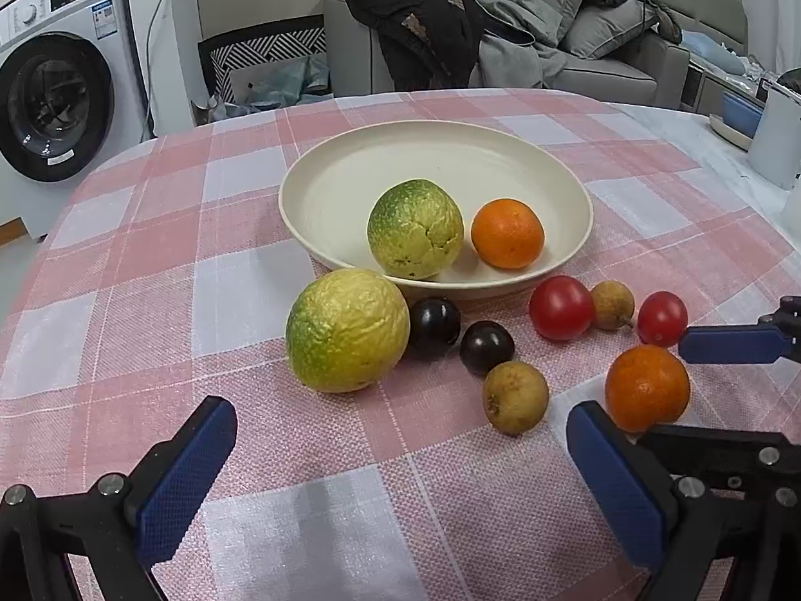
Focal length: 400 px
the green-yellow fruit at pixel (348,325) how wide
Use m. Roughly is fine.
Approx. 0.05 m.
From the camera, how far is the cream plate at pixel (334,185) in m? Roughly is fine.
Approx. 0.27 m.
